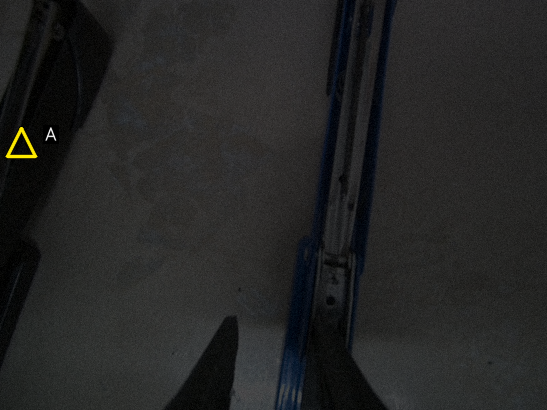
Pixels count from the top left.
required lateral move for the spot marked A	left
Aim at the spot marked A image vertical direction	up
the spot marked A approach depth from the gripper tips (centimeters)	6.3
